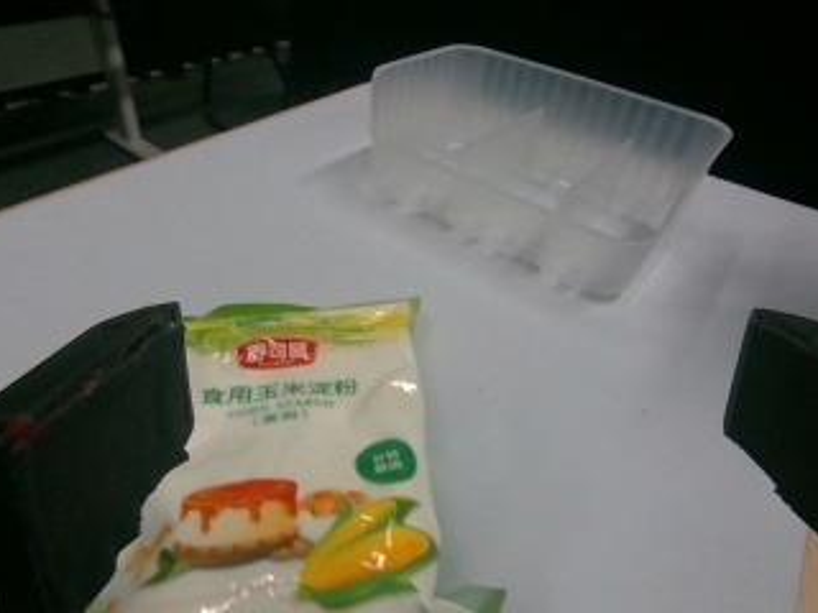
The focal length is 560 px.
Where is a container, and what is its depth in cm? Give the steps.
Pixel: (550, 164)
Edges: (371, 114), (674, 215)
Span in pixels = √((674 - 371)² + (215 - 114)²) = 319 px
True span ≈ 24.8 cm
Distance from the camera = focal length · true span / span in pixels = 560 · 24.8 / 319 = 43.5 cm
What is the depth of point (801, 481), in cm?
7.5
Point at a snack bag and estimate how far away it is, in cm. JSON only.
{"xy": [292, 517], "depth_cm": 19.2}
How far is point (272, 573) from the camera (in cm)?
17.7
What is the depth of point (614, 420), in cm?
29.3
